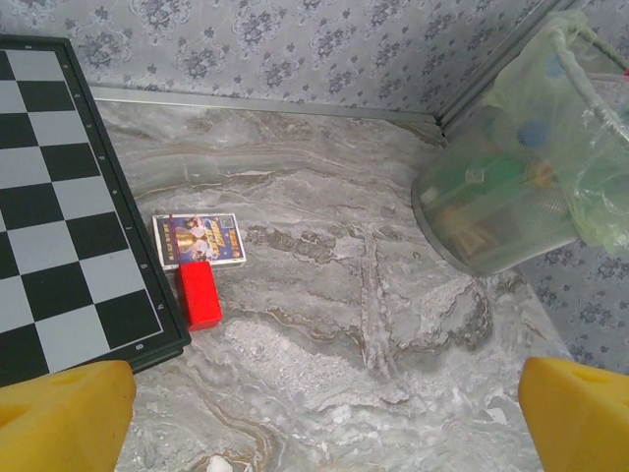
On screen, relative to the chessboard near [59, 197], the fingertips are lower.
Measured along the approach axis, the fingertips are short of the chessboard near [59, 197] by 24.2 cm.
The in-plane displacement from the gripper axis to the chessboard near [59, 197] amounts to 23.0 cm to the left and 4.0 cm down.
